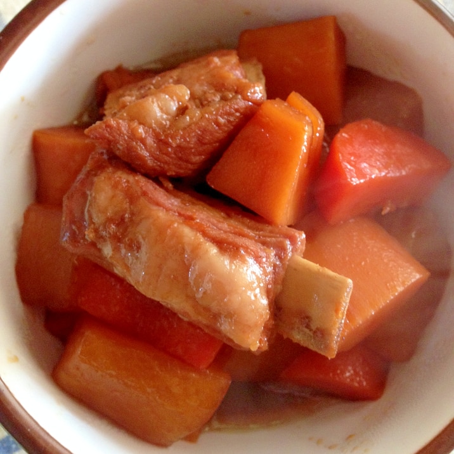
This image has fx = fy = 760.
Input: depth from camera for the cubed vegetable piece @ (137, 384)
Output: 7 in or so.
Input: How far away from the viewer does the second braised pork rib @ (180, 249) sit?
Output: Roughly 6 in.
